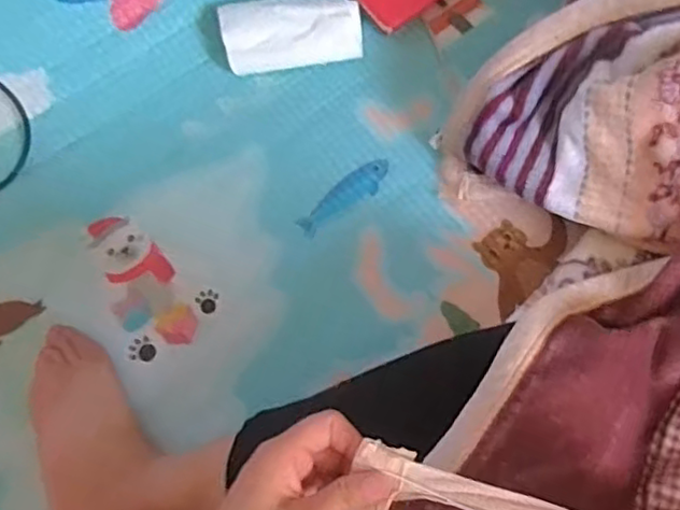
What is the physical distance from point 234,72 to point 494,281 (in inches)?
13.73

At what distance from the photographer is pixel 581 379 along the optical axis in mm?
480

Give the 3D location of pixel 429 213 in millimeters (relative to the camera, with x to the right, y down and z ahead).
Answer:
(94, -41, 696)

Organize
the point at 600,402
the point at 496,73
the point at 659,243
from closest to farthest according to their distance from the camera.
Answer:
the point at 600,402, the point at 659,243, the point at 496,73

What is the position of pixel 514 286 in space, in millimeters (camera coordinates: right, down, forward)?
(167, 30, 641)

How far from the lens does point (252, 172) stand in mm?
750

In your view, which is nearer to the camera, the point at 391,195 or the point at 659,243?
the point at 659,243

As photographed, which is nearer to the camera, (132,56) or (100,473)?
(100,473)

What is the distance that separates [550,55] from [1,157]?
55.1 centimetres

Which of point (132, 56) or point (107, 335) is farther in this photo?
point (132, 56)

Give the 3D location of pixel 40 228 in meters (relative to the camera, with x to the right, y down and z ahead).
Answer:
(-0.291, -0.024, 0.781)

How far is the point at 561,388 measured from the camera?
1.551ft

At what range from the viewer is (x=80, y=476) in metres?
0.602

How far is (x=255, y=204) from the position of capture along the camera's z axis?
2.418 feet

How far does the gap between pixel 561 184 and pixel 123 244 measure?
43.3cm

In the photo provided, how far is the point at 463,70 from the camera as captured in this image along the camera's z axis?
2.407 ft

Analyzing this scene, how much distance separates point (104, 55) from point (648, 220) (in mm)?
571

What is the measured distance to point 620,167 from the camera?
0.587 m

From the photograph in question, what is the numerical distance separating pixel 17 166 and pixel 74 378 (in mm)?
264

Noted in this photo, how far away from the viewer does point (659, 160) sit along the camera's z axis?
1.848 ft

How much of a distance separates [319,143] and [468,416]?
36.1 cm

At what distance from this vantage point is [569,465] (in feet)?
1.479

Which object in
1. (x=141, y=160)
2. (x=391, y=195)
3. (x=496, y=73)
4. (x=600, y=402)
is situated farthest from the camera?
(x=141, y=160)
